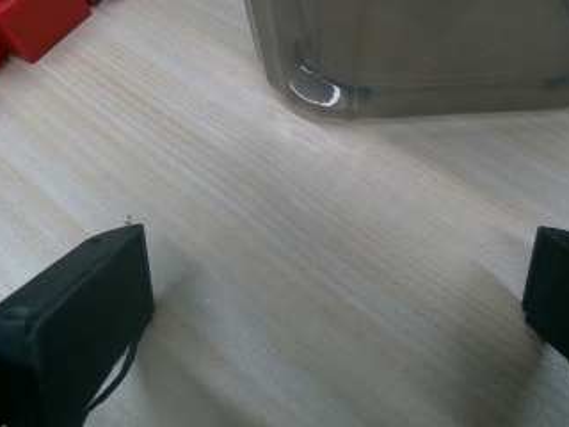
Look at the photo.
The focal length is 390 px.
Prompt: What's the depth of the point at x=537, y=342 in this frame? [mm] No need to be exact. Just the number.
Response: 90

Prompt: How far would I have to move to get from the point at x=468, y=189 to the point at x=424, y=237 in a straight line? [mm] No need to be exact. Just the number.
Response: 21

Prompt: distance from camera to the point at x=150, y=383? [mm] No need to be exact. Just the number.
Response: 89

